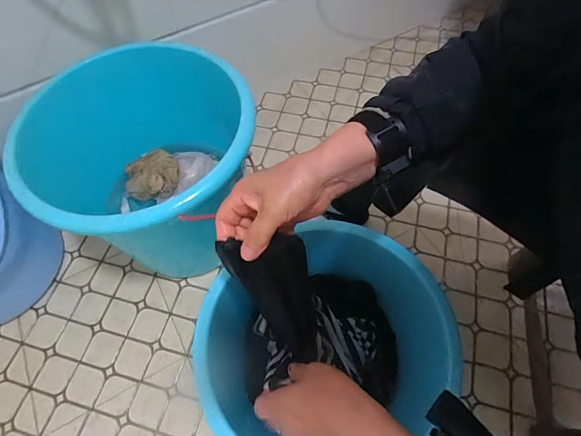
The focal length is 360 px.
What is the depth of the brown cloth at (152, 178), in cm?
82.6
